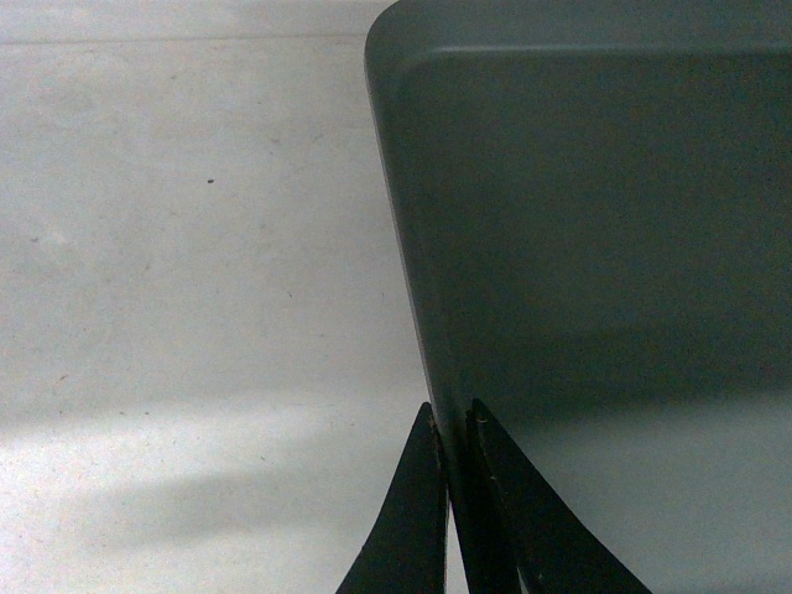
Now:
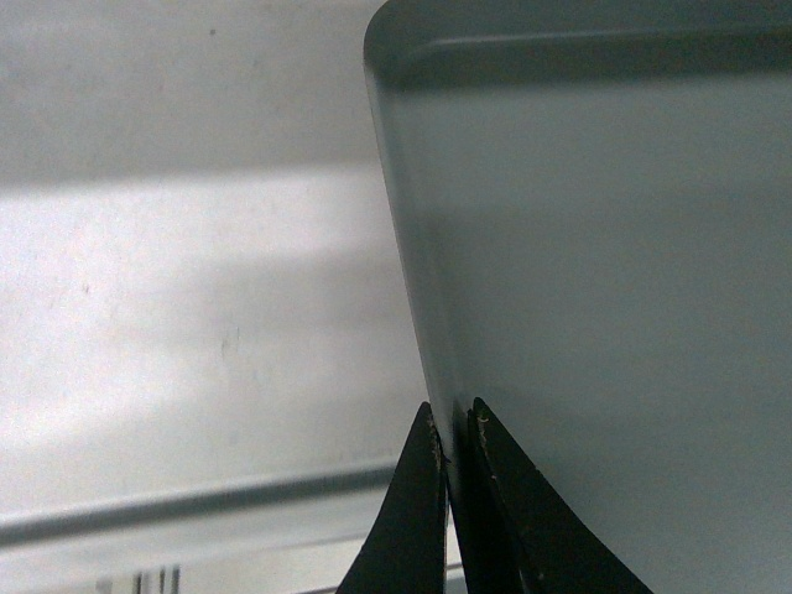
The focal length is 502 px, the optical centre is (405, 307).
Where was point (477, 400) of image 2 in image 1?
on the gripper
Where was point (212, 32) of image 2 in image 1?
[211, 187]
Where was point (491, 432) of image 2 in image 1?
on the gripper
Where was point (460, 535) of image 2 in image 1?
on the gripper
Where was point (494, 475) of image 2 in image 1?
on the gripper
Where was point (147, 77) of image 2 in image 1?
[131, 258]
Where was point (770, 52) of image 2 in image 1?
out of view
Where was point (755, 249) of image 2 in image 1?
out of view
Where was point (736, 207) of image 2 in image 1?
out of view
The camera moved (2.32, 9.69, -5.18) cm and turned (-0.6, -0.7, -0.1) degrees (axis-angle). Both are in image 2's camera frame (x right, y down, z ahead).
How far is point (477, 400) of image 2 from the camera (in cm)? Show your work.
In image 1: it moves with the camera, so can't triangulate
Estimated depth ≈ 9.2 cm
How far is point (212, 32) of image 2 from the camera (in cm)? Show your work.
In image 1: (211, 187)
Lens distortion: small
With the camera's turn undone = (211, 187) rotated by (0.6, 0.7, 0.1) degrees = (218, 182)
Shift in y = 182 - 32 = 150 px
Pixels from centre = 182 - 307 = -125 px
Depth = (focal length · move down - pixels from centre · move ahead) / shift = (502 · 9.69 - (-125) · (-5.18)) / 150 = (4864.38 - 647.5) / 150 = 4216.88 / 150 = 28.1 cm
